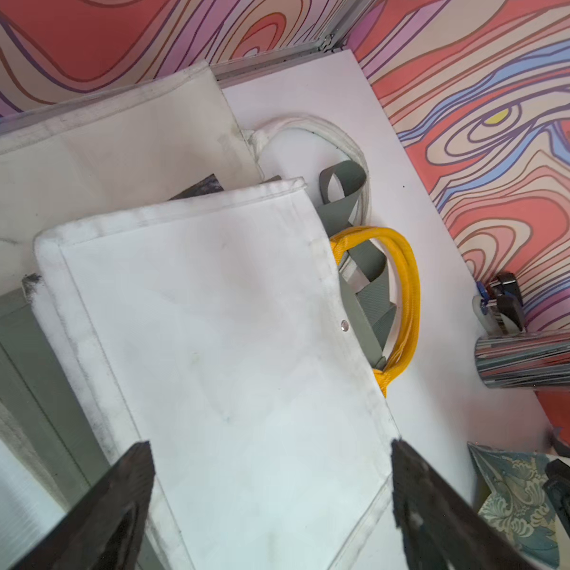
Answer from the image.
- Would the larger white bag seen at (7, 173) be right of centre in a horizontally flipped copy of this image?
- yes
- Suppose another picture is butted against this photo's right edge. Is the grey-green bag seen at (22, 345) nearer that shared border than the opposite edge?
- no
